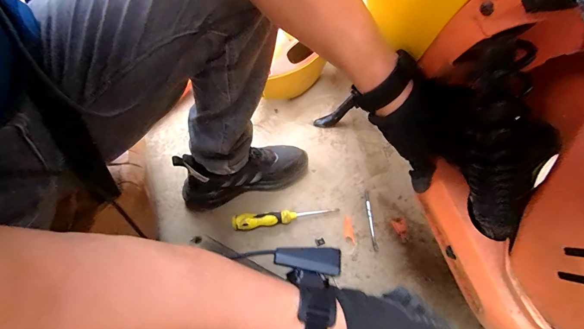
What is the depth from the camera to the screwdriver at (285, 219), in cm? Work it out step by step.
Edges: (231, 219), (338, 210)
Physical size across the view ≈ 20.5 cm
Apparent size = √((338 − 231)² + (219 − 210)²) = 107 px
Focal length ≈ 310 px
Distance = focal length × physical size ÷ apparent size = 310 × 20.5 ÷ 107 = 59.4 cm
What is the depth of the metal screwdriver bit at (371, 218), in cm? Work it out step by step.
Edges: (365, 190), (376, 252)
Physical size across the view ≈ 11.9 cm
Apparent size = √((376 − 365)² + (252 − 190)²) = 63 px
Distance = focal length × physical size ÷ apparent size = 310 × 11.9 ÷ 63 = 58.6 cm
